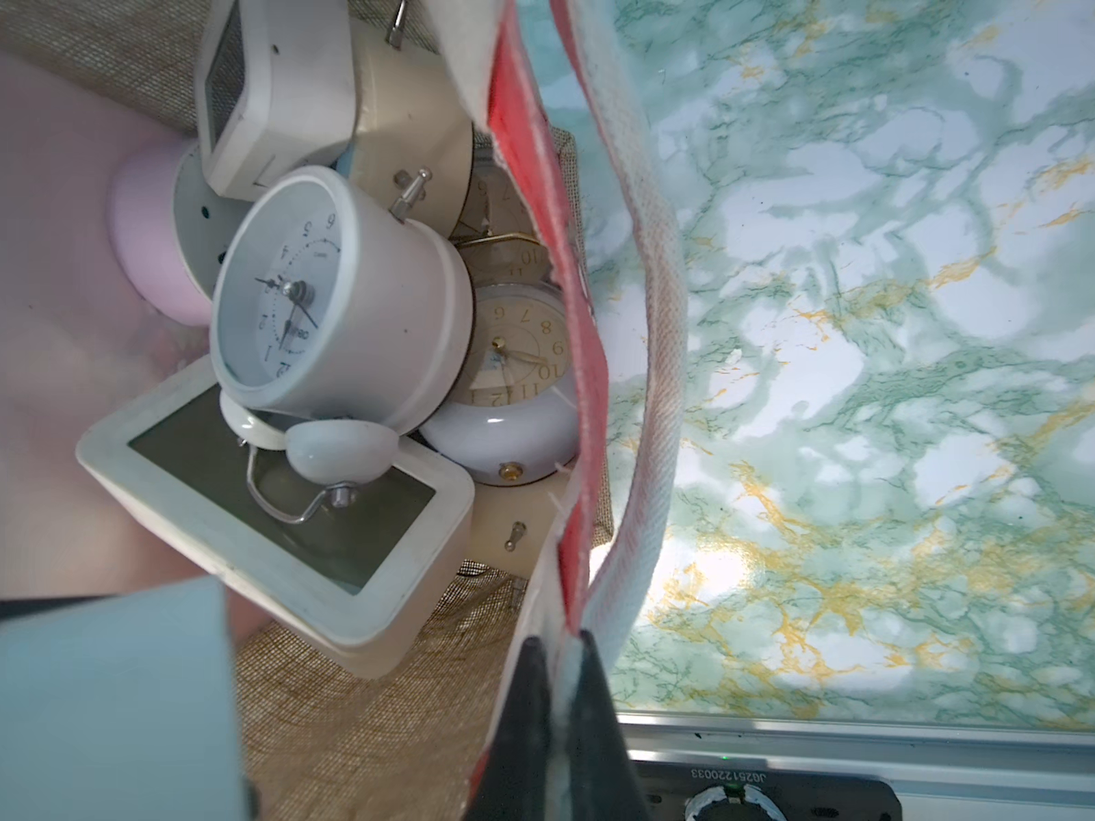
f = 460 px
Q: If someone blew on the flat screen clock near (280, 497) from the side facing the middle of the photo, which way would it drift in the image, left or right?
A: Left
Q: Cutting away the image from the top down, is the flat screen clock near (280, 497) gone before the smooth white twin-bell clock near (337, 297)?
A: No
